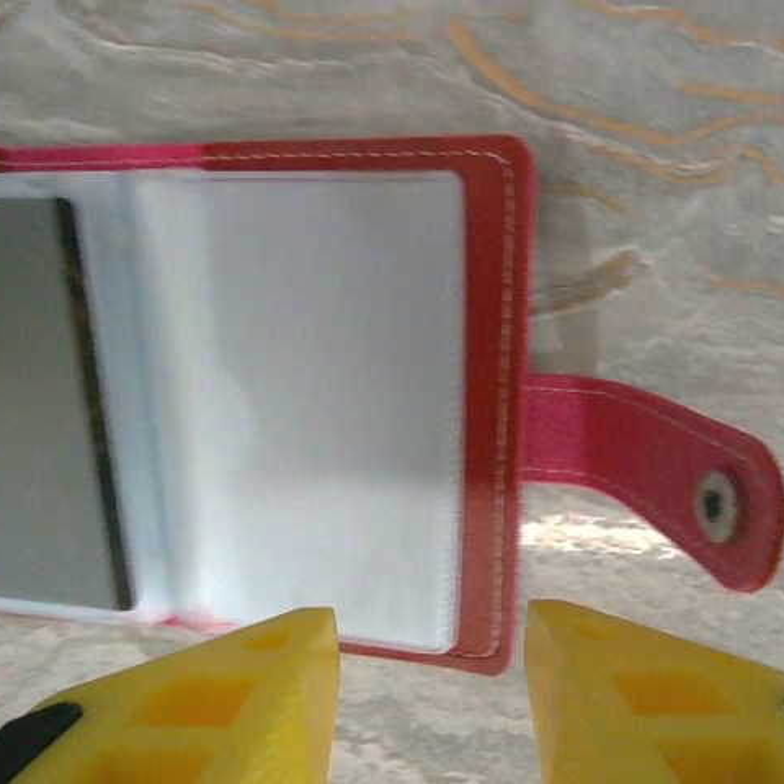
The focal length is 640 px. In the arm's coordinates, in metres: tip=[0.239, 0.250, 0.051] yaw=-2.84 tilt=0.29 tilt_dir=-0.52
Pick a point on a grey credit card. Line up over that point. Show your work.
Grey credit card: at (7, 477)
Where the gripper would land: (465, 529)
Offset right in the image ≈ -0.094 m
Offset up in the image ≈ 0.009 m
Image right, in the arm's axes = (cos(yaw), sin(yaw)) = (cos(-2.84), sin(-2.84)) = (-0.955, -0.297)
Image up, in the arm's axes = (-sin(yaw), cos(yaw)) = (0.297, -0.955)
Move = offset right × image right + offset up × image up = -0.094 × (-0.955, -0.297) + 0.009 × (0.297, -0.955) = (0.092, 0.019) m
New position = tip + move = (0.239, 0.250) + (0.092, 0.019) = (0.331, 0.269) m
Length of the move = √(0.092² + 0.019²) = 0.094 m
Already lined up (within 0.02 m)? 0.094 ≥ 0.02, so no
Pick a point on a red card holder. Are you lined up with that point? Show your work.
Red card holder: at (693, 474)
Where the gripper would land: (465, 529)
Offset right in the image ≈ 0.036 m
Offset up in the image ≈ 0.022 m
Image right, in the arm's axes = (cos(yaw), sin(yaw)) = (cos(-2.84), sin(-2.84)) = (-0.955, -0.297)
Image up, in the arm's axes = (-sin(yaw), cos(yaw)) = (0.297, -0.955)
Move = offset right × image right + offset up × image up = 0.036 × (-0.955, -0.297) + 0.022 × (0.297, -0.955) = (-0.028, -0.032) m
New position = tip + move = (0.239, 0.250) + (-0.028, -0.032) = (0.211, 0.218) m
Length of the move = √((-0.028)² + (-0.032)²) = 0.043 m
Lined up (within 0.02 m)? 0.043 ≥ 0.02, so no
